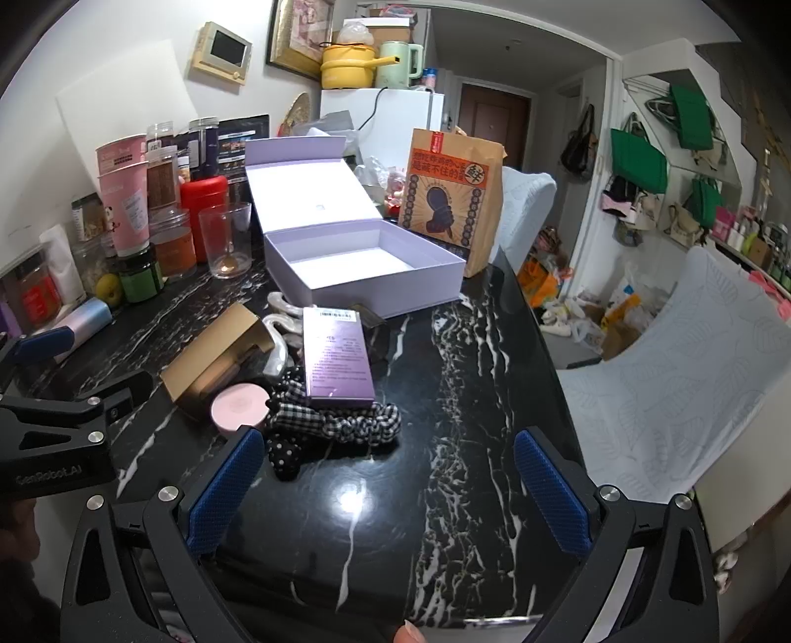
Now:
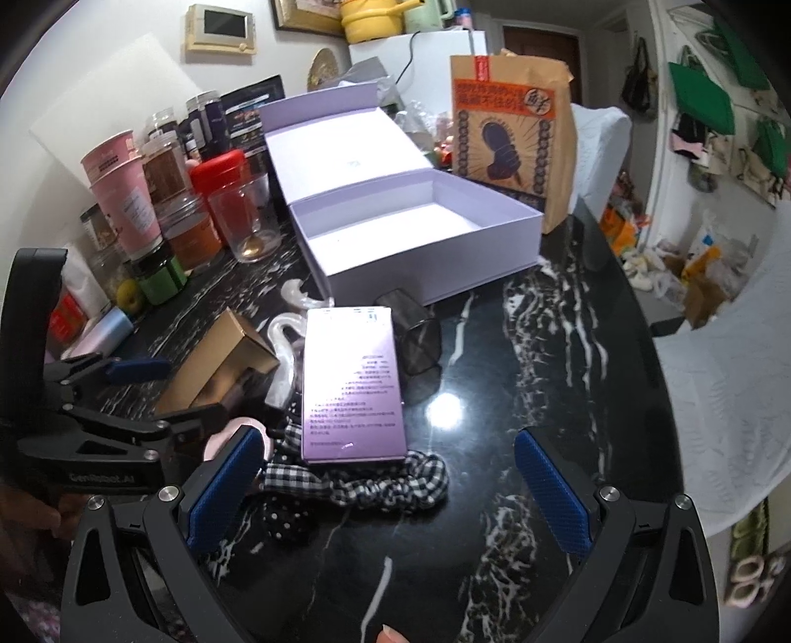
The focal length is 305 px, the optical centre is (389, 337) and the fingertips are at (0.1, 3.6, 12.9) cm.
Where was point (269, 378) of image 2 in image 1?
[266, 356]
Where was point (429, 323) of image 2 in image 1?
[379, 330]
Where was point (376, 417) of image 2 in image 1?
[354, 374]
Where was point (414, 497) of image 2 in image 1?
[380, 427]
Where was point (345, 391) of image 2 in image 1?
[333, 357]
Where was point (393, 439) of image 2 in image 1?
[365, 388]
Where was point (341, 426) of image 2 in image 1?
[332, 377]
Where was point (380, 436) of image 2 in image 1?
[357, 385]
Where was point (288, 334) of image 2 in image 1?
[278, 328]
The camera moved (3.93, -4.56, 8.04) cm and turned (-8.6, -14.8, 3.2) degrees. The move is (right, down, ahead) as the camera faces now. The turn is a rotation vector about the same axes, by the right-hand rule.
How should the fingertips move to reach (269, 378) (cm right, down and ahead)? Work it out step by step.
Same point in image 1: (266, 356)
Lens distortion: small
Without the rotation = (266, 356) rotated by (8.6, 14.8, -3.2) degrees = (351, 314)
Disparity in x = 351 - 269 = 82 px
Pixels from centre = 351 - 389 = -38 px
Depth = (focal length * move right - pixels from centre * move ahead) / disparity = (305 * 3.93 - (-38) * 8.04) / 82 = (1198.65 - (-305.52)) / 82 = 1504.17 / 82 = 18.3 cm
Right of the camera ≈ -7.7 cm
Down from the camera ≈ 2.6 cm
Offset = (right, down, depth) - fingertips = (-7.7, 2.6, 18.3) - (0.1, 3.6, 12.9) = (-7.8, -1.0, 5.4) cm
If I closed now, would that point be between the fingertips? no
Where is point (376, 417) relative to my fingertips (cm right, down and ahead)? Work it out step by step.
Same point in image 1: (354, 374)
Lens distortion: small
Without the rotation = (354, 374) rotated by (8.6, 14.8, -3.2) degrees = (434, 328)
Disparity in y = 328 - 417 = -89 px
Pixels from centre = 328 - 337 = -9 px
Depth = (focal length * move down - pixels from centre * move ahead) / disparity = (305 * (-4.56) - (-9) * 8.04) / (-89) = (-1390.8 - (-72.36)) / (-89) = -1318.44 / (-89) = 14.8 cm
Right of the camera = (x - centre x) * depth / focal length = (376 - 389) * 14.8 / 305 = -0.6 cm
Down from the camera = (y - centre y) * depth / focal length = (417 - 337) * 14.8 / 305 = 3.9 cm
Offset = (right, down, depth) - fingertips = (-0.6, 3.9, 14.8) - (0.1, 3.6, 12.9) = (-0.7, 0.3, 1.9) cm
If I closed now, would that point be between the fingertips? no
